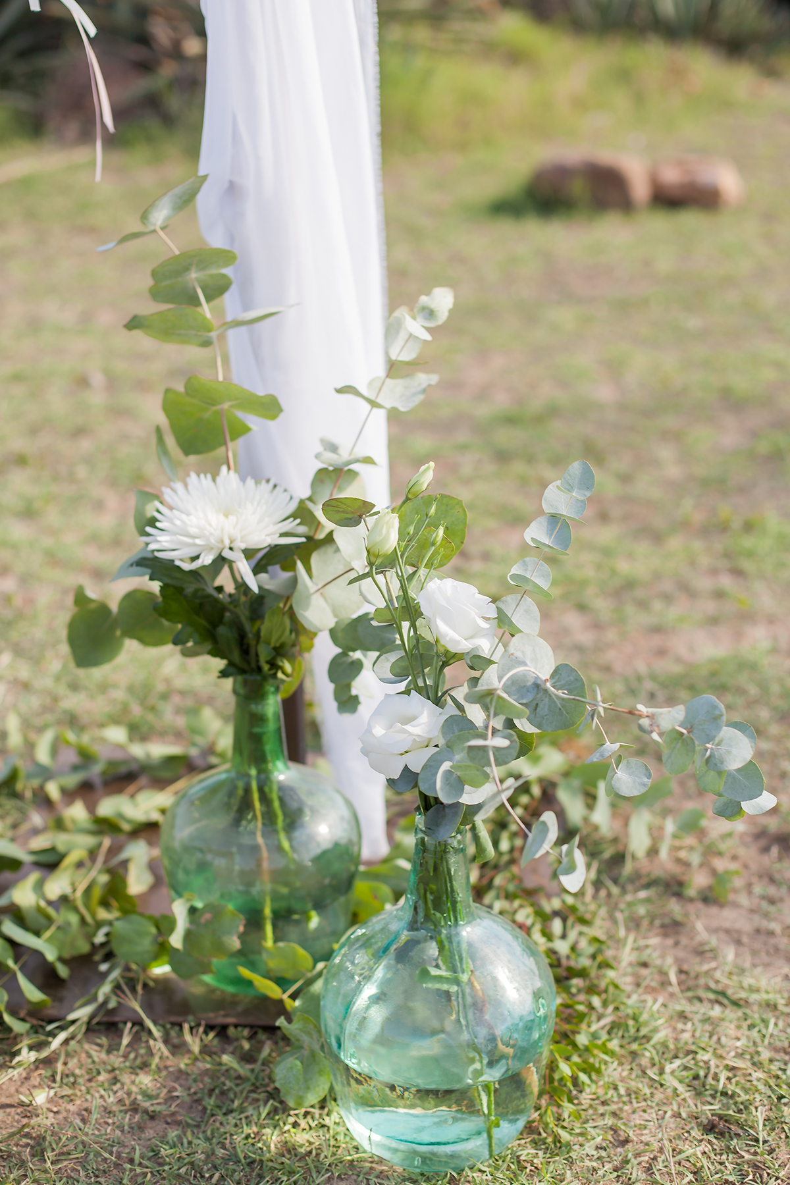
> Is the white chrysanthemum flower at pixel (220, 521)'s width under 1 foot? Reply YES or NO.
YES
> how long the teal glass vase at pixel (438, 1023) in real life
1 foot
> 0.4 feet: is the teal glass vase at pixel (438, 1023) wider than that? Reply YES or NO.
YES
